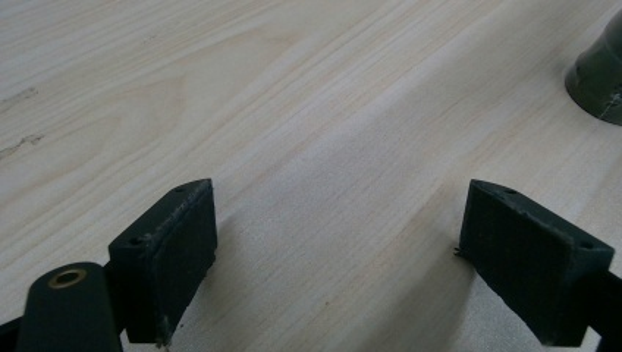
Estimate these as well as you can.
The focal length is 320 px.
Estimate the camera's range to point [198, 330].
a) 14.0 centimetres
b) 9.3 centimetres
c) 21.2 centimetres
b)
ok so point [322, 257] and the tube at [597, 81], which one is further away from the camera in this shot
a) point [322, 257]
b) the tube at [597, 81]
b)
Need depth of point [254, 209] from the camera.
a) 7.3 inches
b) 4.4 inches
b)
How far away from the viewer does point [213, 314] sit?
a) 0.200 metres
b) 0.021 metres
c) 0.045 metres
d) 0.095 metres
d)
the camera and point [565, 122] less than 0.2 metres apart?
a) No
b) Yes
b)
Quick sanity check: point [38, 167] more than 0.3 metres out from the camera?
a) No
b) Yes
a)
